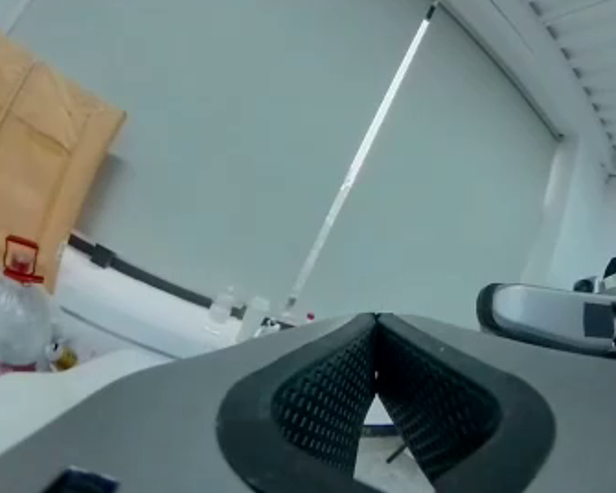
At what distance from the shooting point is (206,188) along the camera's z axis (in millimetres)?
1228

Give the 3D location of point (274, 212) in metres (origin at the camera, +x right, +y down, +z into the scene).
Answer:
(-0.159, -0.158, 1.338)

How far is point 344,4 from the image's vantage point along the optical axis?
1142mm

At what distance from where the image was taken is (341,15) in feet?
3.794

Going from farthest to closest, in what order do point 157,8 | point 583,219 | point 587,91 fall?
point 583,219 → point 587,91 → point 157,8

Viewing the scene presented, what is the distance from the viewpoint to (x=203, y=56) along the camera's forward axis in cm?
106.8

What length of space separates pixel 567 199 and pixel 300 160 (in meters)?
2.376

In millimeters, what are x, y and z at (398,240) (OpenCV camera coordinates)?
(519, -26, 1569)

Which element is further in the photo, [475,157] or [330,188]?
[475,157]

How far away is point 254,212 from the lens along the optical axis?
131.3 cm

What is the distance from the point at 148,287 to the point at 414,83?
5.888 ft

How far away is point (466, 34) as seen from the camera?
136.9 centimetres

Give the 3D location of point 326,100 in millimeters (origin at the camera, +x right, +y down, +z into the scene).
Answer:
(70, -727, 1263)

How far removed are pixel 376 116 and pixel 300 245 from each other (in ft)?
2.627

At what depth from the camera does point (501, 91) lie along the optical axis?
1.562 m

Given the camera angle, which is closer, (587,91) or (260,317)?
(260,317)

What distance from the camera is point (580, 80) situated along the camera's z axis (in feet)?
4.636

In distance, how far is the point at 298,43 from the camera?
45.39 inches

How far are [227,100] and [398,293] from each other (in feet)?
4.625

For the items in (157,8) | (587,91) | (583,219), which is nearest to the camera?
(157,8)

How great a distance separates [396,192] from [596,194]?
2674 mm

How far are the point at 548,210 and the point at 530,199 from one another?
27.3 cm
